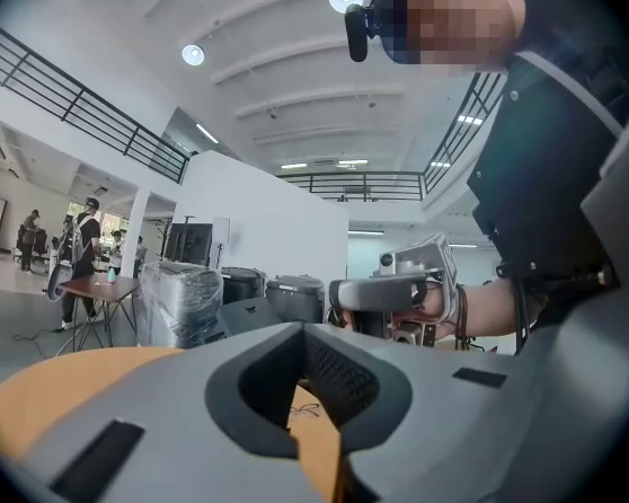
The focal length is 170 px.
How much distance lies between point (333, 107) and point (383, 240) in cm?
497.5

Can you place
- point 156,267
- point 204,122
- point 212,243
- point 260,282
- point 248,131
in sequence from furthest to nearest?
1. point 248,131
2. point 204,122
3. point 212,243
4. point 260,282
5. point 156,267

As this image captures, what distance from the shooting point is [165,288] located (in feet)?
3.846

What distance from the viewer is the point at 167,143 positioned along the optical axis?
3.278 m

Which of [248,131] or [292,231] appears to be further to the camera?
[248,131]

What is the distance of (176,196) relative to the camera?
3903 millimetres

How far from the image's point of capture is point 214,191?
3.591m

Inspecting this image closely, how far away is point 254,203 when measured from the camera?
327.3 cm

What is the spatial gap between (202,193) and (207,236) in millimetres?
1600

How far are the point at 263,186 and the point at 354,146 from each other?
5.287 meters

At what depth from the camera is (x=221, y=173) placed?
11.903ft

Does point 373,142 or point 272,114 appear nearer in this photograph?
point 272,114

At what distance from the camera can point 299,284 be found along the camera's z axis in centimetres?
191.0

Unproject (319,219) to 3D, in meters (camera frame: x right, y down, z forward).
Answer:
(0.092, -0.565, 2.947)

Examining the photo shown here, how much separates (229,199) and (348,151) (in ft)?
19.173

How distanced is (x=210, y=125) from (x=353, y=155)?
6.023m

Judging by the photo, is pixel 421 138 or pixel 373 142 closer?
pixel 421 138

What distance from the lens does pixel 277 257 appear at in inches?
118.63

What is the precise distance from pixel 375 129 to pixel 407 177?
8.311 ft

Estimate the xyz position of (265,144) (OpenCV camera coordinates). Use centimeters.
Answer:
(-221.4, -488.2, 672.2)

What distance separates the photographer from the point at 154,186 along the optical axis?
320.1 centimetres

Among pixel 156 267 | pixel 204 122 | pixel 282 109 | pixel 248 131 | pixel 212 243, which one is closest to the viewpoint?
pixel 156 267

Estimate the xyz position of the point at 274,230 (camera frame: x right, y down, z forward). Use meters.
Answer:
(-0.747, -0.387, 3.095)
